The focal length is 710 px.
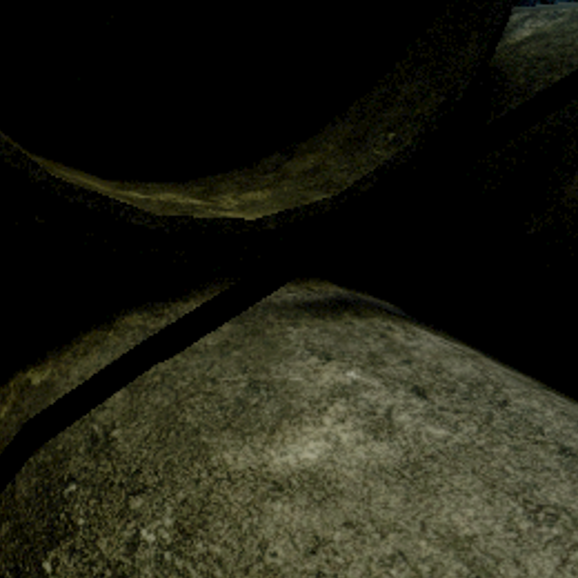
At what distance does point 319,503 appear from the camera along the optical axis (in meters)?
1.11

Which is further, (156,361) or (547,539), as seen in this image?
(156,361)

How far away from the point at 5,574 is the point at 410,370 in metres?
0.90

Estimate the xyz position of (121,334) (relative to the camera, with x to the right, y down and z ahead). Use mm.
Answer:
(-448, 129, 1936)

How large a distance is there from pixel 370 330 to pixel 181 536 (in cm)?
80

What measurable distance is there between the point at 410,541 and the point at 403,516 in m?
0.05

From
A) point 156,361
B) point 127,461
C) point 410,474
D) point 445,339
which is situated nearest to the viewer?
point 410,474

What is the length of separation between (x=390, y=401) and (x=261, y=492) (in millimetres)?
326

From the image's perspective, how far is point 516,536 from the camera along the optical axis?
96cm

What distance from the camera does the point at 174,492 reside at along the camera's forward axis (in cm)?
126

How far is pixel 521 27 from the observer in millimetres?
2838

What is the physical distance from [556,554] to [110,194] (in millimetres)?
1484

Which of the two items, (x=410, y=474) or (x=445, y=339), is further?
(x=445, y=339)

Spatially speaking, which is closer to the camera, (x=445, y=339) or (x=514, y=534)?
(x=514, y=534)

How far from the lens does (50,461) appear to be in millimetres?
1562

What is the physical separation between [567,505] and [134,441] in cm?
86

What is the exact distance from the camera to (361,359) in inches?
61.8

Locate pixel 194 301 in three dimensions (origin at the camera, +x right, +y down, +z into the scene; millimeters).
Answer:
(-266, 42, 2042)

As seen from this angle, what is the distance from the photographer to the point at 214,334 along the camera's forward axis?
5.90 feet

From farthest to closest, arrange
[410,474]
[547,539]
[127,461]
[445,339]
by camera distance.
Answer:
[445,339] → [127,461] → [410,474] → [547,539]

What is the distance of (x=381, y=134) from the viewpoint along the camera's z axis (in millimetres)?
2371

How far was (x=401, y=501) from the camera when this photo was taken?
1072 millimetres

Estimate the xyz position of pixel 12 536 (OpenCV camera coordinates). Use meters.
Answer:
(-0.56, 0.51, 1.46)
